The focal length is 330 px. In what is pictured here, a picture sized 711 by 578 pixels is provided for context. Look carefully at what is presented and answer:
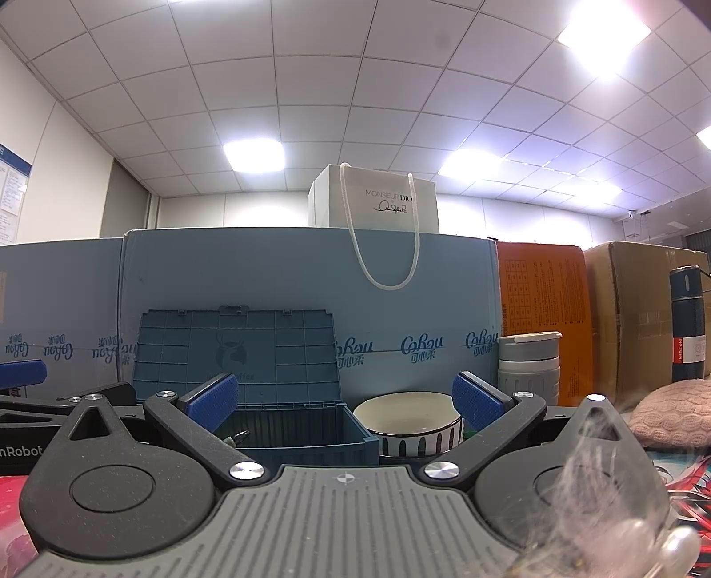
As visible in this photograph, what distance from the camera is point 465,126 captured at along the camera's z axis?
8.589 feet

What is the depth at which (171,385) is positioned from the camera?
0.269 metres

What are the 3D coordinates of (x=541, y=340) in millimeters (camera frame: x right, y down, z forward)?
(223, 51, 323)

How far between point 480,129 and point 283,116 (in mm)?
1789

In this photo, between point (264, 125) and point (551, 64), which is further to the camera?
point (264, 125)

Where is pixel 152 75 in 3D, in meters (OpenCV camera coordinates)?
(-1.375, -1.580, 1.699)

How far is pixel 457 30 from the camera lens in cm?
147.0

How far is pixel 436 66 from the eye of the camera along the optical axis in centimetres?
185.7

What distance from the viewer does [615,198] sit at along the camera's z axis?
3669 mm

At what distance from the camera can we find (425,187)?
0.427 m

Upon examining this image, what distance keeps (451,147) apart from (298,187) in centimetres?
191.3

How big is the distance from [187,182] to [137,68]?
204.2 cm

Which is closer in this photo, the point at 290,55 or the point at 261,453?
the point at 261,453

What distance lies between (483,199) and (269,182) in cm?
287.1

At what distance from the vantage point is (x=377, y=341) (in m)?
0.355

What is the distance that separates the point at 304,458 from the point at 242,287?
0.659ft

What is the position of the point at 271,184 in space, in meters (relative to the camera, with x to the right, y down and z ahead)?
(-0.877, -1.357, 3.855)

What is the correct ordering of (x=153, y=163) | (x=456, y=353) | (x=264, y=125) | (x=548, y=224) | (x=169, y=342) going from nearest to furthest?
(x=169, y=342), (x=456, y=353), (x=264, y=125), (x=153, y=163), (x=548, y=224)

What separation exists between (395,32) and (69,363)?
2.220 metres

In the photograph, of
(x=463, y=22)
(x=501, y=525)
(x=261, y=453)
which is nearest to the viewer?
(x=501, y=525)

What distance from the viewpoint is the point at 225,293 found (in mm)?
326

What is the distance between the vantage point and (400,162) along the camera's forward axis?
3.392 meters

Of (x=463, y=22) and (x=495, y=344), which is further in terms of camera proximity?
(x=463, y=22)
